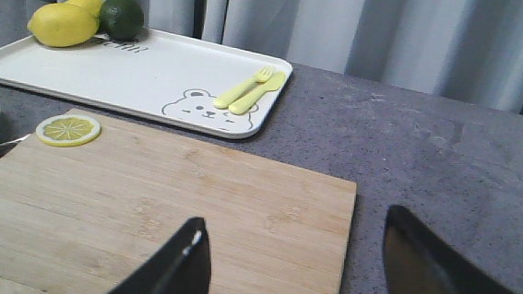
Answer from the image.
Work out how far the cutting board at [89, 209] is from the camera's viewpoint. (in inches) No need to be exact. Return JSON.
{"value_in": 15}

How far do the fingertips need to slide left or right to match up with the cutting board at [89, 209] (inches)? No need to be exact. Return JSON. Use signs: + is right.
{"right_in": -7}

